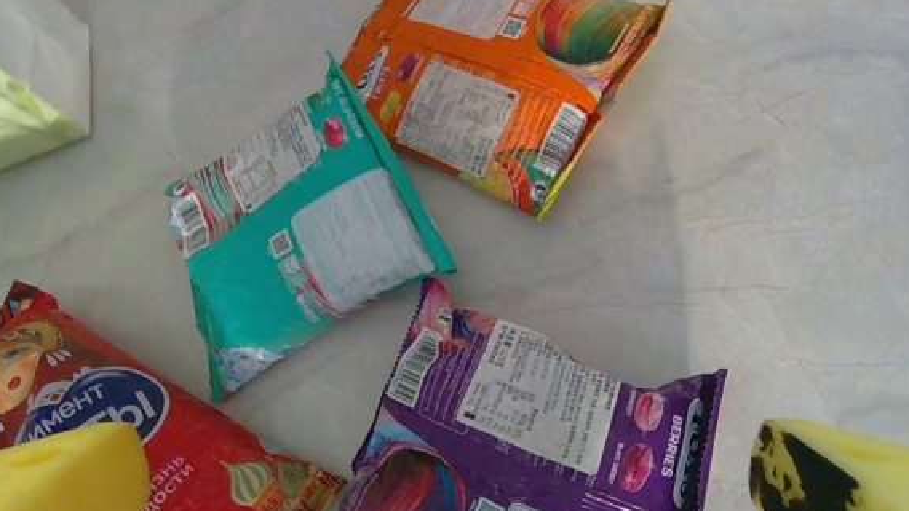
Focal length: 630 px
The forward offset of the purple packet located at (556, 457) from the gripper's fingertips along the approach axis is 112 millimetres.
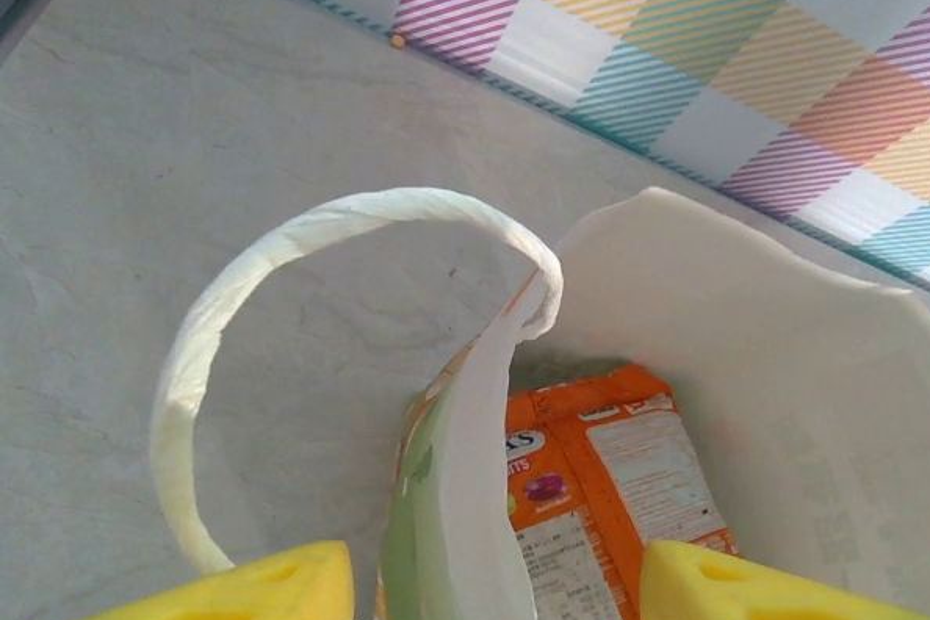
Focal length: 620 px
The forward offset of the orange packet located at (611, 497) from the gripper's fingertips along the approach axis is 142 millimetres.
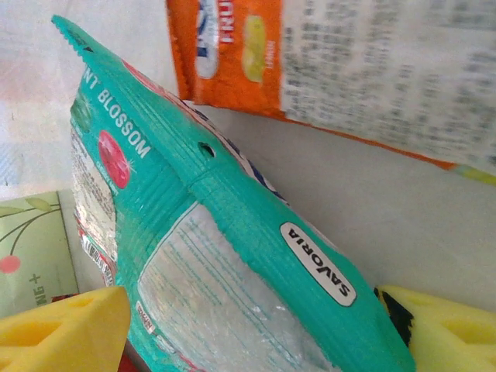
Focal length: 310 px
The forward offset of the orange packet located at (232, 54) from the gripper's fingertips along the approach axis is 34 millimetres.
